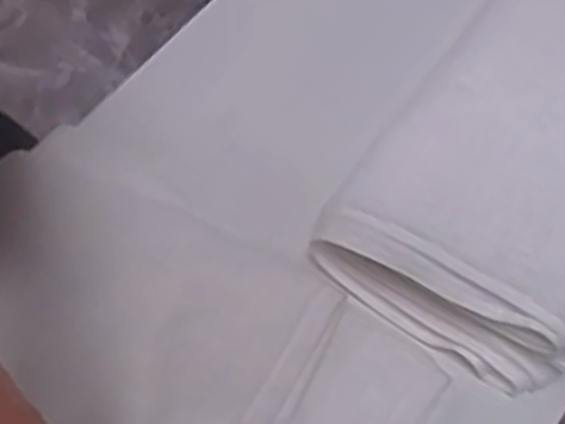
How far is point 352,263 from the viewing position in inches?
24.21

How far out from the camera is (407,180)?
60.2 cm

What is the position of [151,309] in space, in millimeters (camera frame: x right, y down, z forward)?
(-83, 62, 600)

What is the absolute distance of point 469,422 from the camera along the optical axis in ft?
1.975

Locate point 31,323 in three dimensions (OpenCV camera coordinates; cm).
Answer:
(-15.4, 6.9, 58.7)

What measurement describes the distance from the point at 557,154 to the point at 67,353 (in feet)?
1.097

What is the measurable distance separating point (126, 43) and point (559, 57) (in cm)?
114.6

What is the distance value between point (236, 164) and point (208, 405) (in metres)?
0.171

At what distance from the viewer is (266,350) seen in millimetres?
584

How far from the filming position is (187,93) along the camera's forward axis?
26.73 inches

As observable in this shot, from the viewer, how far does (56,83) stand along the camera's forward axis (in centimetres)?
163.0

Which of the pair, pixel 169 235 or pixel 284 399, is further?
pixel 169 235

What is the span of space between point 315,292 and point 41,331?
0.561ft

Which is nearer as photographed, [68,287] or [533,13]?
[68,287]

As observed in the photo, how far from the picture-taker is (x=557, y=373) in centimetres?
57.9

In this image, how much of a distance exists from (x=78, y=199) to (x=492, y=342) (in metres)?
0.292

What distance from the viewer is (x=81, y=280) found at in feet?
1.995

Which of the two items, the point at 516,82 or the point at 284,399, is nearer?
the point at 284,399

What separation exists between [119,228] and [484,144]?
0.247 meters

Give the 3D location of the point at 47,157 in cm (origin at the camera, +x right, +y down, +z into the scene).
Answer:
(-16.1, -3.7, 66.1)

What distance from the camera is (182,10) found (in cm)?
171.4
